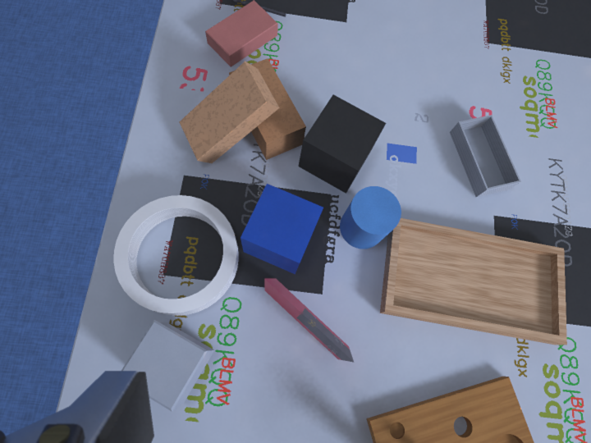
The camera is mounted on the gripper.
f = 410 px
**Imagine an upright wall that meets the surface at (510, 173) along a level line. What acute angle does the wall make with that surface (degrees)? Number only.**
0

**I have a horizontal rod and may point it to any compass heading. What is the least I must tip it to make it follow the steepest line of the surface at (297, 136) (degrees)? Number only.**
90

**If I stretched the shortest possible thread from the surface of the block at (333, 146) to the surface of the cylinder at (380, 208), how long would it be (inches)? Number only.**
0.6

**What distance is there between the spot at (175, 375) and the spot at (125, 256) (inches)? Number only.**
4.1

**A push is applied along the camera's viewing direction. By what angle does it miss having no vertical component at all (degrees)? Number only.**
72

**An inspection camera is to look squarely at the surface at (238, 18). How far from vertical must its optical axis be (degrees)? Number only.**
0

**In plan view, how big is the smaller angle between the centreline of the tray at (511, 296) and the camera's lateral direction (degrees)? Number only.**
10

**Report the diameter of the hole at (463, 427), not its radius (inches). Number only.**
0.6

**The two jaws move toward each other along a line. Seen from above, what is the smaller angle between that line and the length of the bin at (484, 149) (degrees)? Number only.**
76

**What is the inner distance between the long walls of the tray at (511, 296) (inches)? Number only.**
2.8

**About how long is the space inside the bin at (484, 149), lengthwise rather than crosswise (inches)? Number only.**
2.7

